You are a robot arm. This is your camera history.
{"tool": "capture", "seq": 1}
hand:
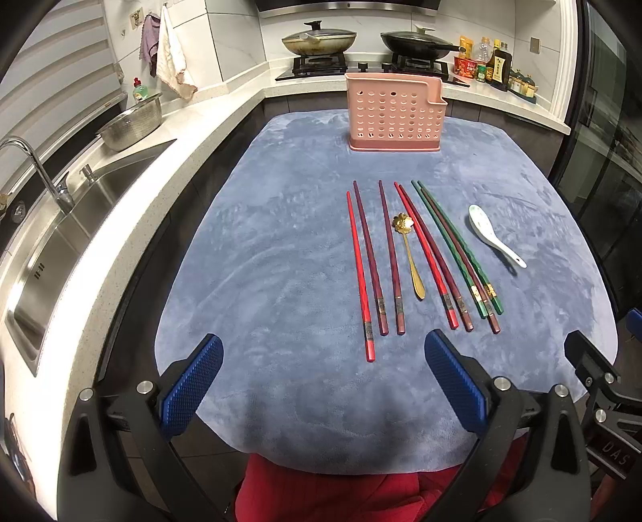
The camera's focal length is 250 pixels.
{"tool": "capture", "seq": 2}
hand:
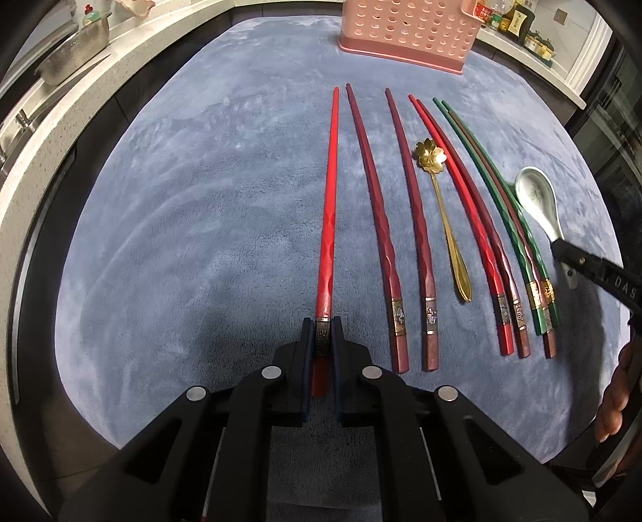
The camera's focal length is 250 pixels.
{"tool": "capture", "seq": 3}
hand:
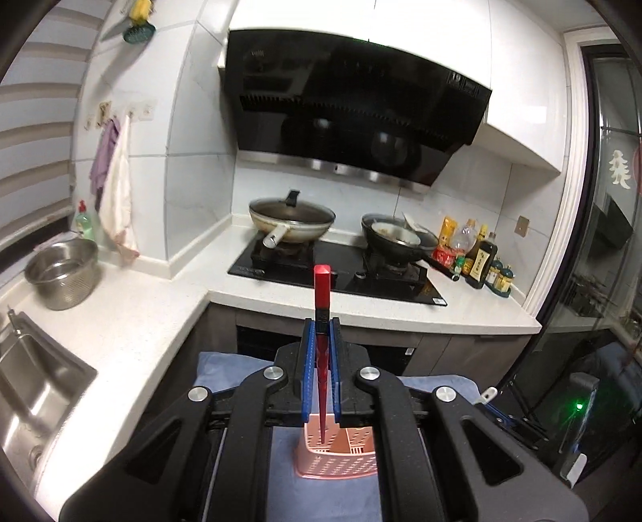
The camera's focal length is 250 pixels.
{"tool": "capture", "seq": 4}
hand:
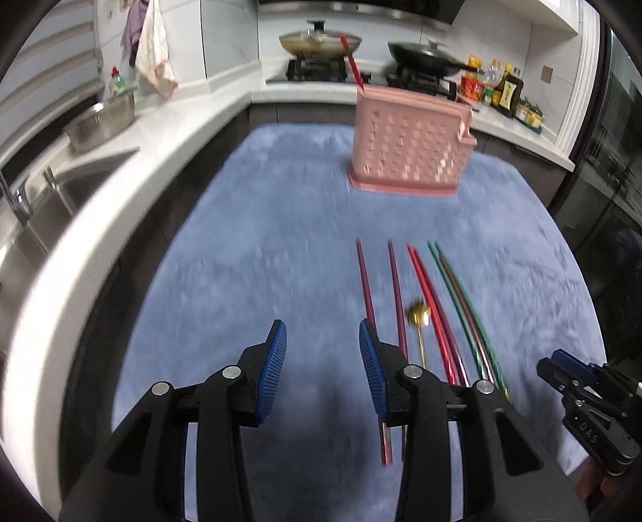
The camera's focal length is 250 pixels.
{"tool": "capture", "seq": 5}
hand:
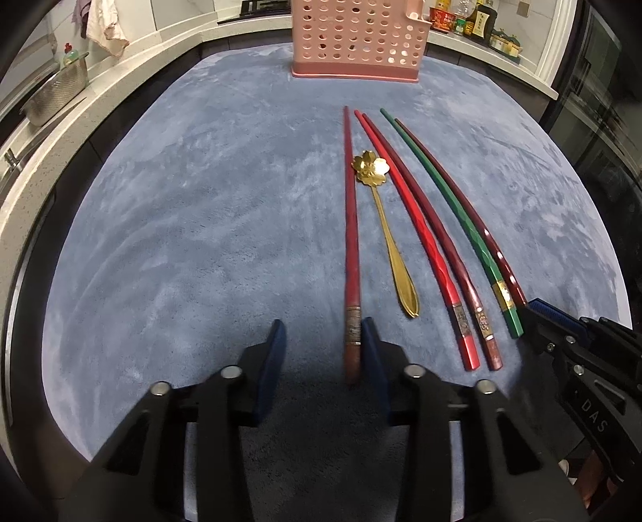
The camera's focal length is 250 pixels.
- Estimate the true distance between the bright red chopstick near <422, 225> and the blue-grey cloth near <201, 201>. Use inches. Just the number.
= 6.0
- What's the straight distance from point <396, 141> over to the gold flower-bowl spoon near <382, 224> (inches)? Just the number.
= 3.8
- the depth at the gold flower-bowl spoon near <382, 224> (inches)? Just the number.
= 6.0
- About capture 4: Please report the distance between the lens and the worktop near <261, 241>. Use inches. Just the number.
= 11.3
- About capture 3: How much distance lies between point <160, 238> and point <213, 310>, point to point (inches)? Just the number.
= 10.5
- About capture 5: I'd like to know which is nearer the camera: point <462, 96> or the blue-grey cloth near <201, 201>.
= blue-grey cloth near <201, 201>
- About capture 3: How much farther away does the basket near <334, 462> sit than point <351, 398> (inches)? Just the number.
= 7.3
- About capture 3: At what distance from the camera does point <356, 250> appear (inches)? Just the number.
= 43.9
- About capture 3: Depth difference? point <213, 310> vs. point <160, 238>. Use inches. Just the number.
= 3.6
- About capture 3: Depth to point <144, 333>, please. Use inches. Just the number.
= 16.8
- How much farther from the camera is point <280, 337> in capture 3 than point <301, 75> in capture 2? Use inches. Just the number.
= 20.6
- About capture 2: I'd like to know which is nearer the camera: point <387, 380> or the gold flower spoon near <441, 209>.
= point <387, 380>
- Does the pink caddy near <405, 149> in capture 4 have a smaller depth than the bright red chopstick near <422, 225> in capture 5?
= No.
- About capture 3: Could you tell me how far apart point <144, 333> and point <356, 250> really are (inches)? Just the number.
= 35.6
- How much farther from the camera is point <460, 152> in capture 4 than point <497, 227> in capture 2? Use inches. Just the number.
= 6.0
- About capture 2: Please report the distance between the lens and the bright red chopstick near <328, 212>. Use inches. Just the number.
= 5.6
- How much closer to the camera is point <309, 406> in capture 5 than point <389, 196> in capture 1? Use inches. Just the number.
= 9.5
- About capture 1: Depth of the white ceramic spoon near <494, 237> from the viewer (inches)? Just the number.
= 10.6
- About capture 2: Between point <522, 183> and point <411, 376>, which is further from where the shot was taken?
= point <522, 183>
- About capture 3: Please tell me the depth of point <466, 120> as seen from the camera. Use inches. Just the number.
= 25.2
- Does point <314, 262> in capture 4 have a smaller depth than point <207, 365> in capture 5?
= No.
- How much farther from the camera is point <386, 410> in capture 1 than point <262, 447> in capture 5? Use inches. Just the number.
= 3.6
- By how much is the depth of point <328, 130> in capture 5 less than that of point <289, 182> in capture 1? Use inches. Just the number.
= 7.6
